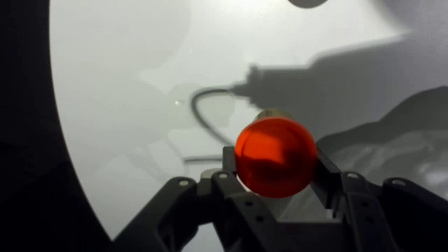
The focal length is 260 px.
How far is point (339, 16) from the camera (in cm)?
24.8
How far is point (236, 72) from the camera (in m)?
0.29
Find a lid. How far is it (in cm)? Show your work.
Location: (280, 174)
Endpoints: (272, 115), (280, 198)
Size in pixels = √((280 - 272)² + (198 - 115)²) = 83 px
True size ≈ 5.0 cm
Distance from the camera = focal length × true size / size in pixels = 260 × 5.0 / 83 = 15.7 cm
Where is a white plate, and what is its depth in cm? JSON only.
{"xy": [392, 158], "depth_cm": 28.1}
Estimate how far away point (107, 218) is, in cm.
42.0
